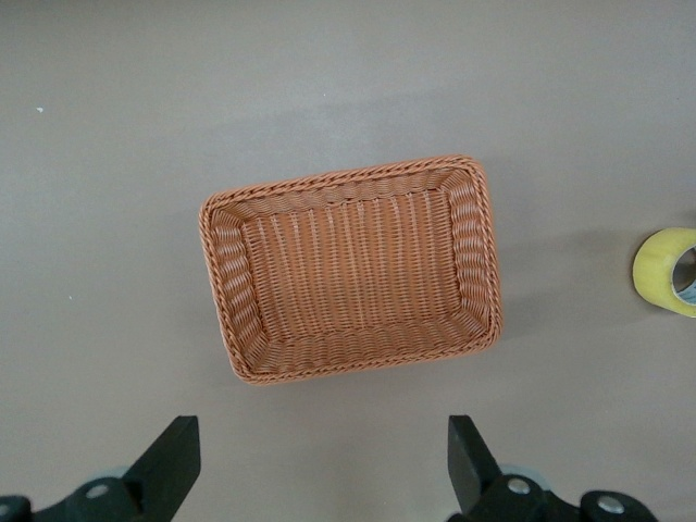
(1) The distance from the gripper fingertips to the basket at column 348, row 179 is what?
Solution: Approximately 35.7 cm.
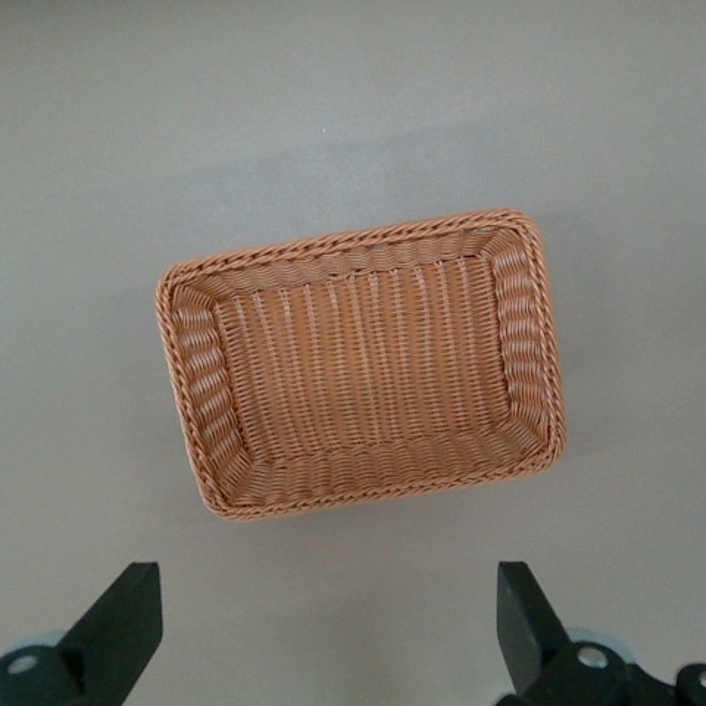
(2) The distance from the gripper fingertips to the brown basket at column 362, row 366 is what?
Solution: Approximately 40.4 cm.
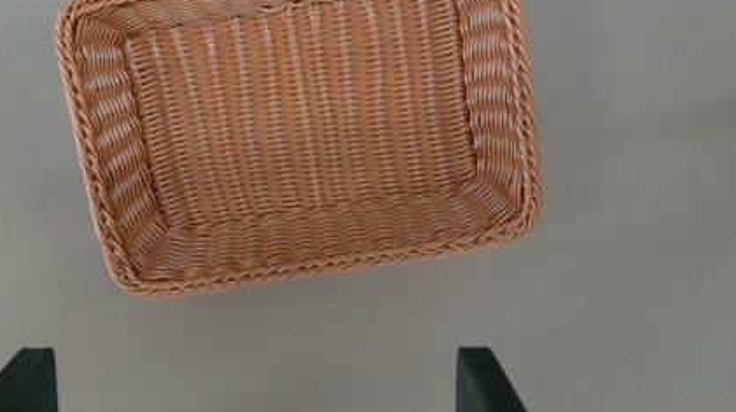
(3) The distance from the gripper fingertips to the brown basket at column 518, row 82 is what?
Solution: Approximately 38.8 cm.
